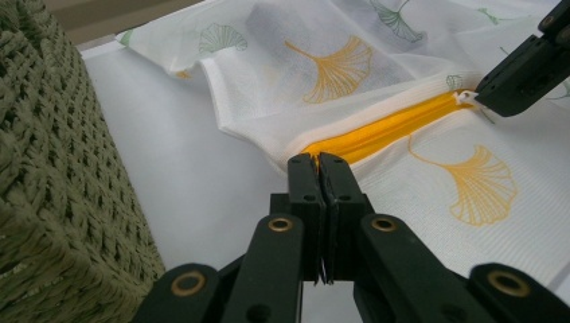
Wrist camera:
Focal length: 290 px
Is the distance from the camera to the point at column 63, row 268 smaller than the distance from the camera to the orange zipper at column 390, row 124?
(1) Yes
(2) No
1
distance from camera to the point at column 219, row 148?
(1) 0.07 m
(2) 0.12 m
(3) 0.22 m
3
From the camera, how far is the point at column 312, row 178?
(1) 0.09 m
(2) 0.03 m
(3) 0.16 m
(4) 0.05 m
1
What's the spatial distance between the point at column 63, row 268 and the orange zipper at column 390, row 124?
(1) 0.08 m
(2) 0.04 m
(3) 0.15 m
3
